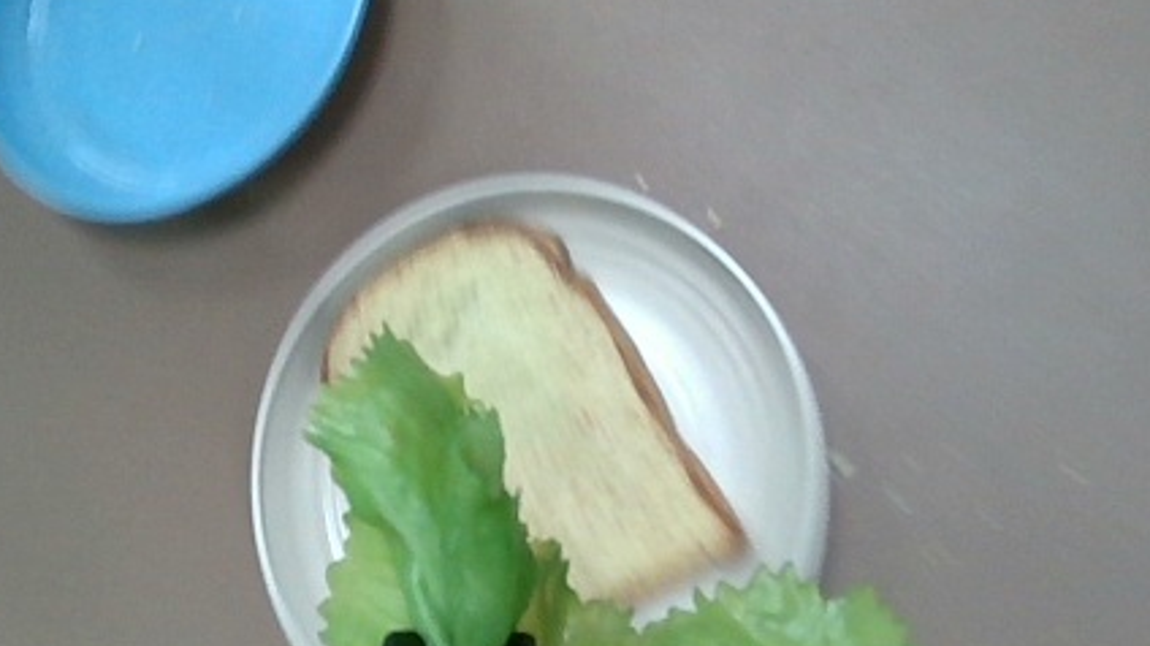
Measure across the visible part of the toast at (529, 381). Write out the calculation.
Physical size ≈ 15.2 cm
Edges: (392, 264), (733, 555)
Size in pixels = √((733 - 392)² + (555 - 264)²) = 448 px
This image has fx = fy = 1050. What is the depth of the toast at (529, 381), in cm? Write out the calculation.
Depth = focal length · physical size / size in pixels = 1050 · 15.2 / 448 = 35.6 cm
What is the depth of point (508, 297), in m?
0.356
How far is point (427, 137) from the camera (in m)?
0.405
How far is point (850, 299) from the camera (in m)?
0.346
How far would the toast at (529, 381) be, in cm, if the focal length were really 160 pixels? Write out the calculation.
Depth = focal length · physical size / size in pixels = 160 · 15.2 / 448 = 5.4 cm
